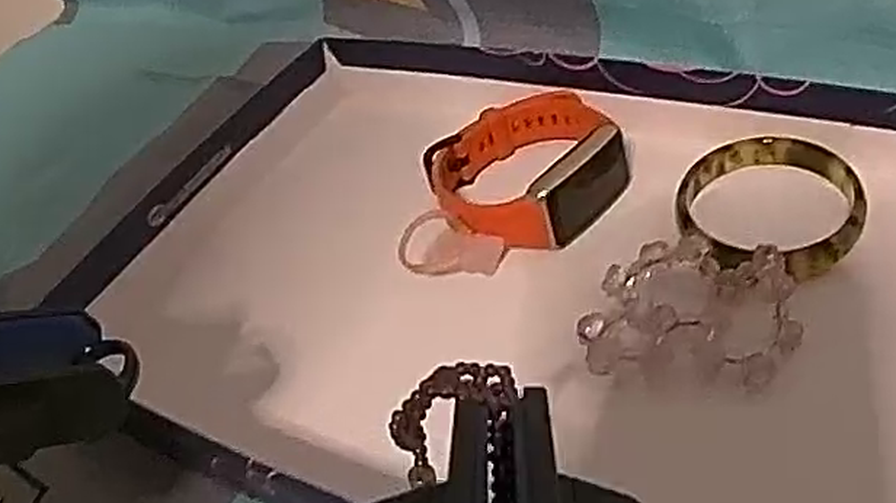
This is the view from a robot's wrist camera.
### Find the distance between the watch and the camera. Answer in inches.
11.1 in

### Please work out how wide the watch is. Answer in inches.
2.4 in

